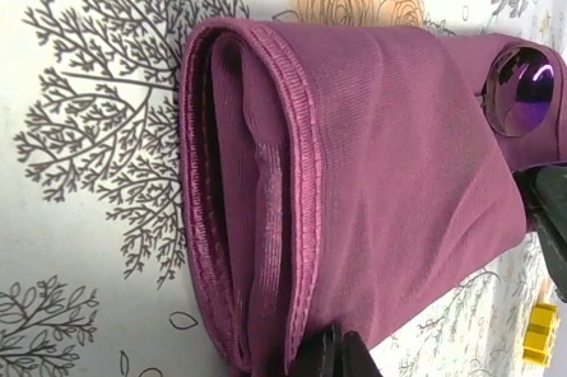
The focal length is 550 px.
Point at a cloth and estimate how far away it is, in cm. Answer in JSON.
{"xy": [353, 204], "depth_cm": 13.2}
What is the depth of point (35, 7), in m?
0.075
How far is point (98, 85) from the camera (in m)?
0.085
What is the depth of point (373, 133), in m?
0.134
